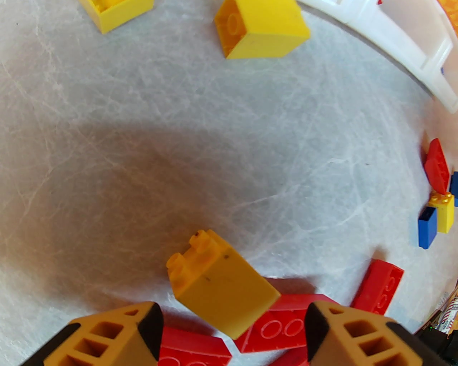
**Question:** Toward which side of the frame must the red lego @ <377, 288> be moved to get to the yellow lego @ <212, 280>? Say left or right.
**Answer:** Left.

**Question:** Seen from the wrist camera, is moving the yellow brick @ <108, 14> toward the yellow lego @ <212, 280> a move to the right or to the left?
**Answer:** Right.

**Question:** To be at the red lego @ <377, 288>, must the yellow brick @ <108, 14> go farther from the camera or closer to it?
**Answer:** Farther.

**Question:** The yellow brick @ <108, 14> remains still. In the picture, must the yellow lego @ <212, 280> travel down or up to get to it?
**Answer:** Up.

